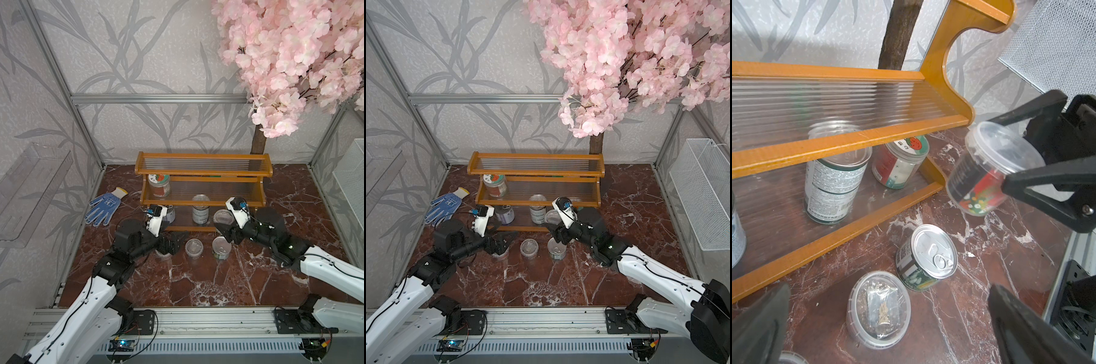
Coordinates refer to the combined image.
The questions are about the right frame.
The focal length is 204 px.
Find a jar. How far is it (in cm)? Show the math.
Pixel: (900, 163)
Endpoints: (872, 171), (926, 157)
Size in the image = √((926 - 872)² + (171 - 157)²) = 56 px
Physical size ≈ 10.5 cm
Depth = focal length · physical size / size in the image = 204 · 10.5 / 56 = 38.2 cm
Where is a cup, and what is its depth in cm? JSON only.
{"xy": [985, 176], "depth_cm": 17.1}
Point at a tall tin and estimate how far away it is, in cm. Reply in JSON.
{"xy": [835, 186], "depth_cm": 24.5}
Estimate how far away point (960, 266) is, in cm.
36.9
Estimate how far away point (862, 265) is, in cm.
30.5
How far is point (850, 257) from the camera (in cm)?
30.6
